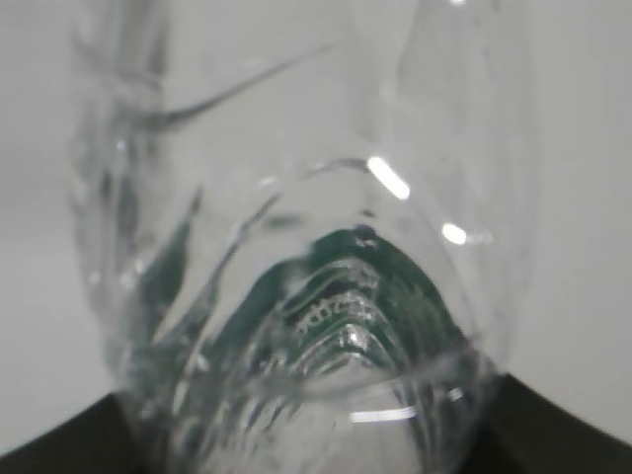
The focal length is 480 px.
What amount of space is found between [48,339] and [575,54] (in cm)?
40.9

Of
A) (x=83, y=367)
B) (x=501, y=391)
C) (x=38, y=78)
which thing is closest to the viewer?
(x=501, y=391)

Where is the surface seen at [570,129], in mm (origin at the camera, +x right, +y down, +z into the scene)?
(183, -65, 356)

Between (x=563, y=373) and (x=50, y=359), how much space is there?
1.164ft

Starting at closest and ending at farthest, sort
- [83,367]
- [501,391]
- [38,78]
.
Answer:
[501,391] → [38,78] → [83,367]

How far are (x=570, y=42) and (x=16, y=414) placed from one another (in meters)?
0.45

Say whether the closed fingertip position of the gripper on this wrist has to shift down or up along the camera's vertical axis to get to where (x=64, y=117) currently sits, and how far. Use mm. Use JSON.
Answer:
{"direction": "up", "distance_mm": 81}

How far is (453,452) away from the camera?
0.09 metres

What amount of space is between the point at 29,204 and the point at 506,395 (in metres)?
0.27

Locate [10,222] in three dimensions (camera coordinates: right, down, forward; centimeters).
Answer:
(-16.3, 0.2, 25.9)

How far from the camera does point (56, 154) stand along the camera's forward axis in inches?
10.52

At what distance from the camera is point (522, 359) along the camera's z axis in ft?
1.17

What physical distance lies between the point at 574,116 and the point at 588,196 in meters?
0.06

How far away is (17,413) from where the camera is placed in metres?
0.31

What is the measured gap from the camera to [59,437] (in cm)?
6.6

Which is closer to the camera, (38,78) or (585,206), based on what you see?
(38,78)

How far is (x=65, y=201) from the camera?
282 mm

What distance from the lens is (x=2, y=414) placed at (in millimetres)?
300

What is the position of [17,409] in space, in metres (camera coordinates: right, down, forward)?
(-0.190, 0.120, 0.308)

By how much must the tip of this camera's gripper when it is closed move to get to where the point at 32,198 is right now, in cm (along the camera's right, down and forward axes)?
(-15.3, -3.7, 14.3)

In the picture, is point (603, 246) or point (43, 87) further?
point (603, 246)

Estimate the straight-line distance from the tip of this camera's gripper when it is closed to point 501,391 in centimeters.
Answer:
5.1

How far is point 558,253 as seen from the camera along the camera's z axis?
35.7 cm

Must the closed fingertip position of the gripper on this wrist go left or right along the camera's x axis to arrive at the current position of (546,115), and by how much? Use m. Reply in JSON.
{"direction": "right", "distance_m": 0.168}

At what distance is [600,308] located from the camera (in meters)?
0.36

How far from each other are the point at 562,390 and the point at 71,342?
34.6 cm

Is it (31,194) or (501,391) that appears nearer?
(501,391)
